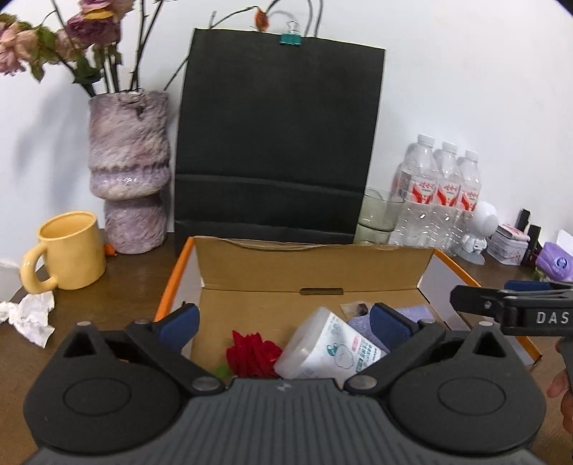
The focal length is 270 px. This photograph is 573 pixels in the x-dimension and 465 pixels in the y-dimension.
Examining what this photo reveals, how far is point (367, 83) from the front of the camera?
0.936ft

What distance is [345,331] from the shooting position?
0.195 meters

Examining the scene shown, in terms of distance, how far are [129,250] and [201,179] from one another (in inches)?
6.56

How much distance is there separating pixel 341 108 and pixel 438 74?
11.20 inches

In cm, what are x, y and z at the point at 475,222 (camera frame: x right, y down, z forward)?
(41.1, -3.8, 47.0)

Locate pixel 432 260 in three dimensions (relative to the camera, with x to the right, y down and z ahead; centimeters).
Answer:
(21.4, 2.9, 34.5)

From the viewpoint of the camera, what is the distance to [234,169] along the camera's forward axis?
0.331 meters

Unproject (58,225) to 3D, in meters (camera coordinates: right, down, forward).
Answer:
(-0.330, -0.021, 0.286)

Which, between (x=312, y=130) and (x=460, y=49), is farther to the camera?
(x=460, y=49)

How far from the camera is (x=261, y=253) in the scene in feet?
1.016

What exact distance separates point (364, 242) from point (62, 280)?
0.472 meters

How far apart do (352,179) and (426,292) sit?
197mm

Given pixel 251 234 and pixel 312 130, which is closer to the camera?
pixel 312 130

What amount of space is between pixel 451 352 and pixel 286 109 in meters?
0.311

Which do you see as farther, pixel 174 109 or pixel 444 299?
pixel 174 109

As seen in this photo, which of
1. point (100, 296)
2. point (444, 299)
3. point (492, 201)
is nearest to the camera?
point (100, 296)

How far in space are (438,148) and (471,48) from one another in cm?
25.9

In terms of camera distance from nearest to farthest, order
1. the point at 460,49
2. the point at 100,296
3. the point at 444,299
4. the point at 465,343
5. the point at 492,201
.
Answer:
1. the point at 465,343
2. the point at 100,296
3. the point at 444,299
4. the point at 460,49
5. the point at 492,201

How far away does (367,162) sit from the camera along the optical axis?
32.9 centimetres

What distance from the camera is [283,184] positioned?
0.344 metres

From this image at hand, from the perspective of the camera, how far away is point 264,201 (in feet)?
1.158

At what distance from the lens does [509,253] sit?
48.2 cm

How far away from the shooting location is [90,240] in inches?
10.97
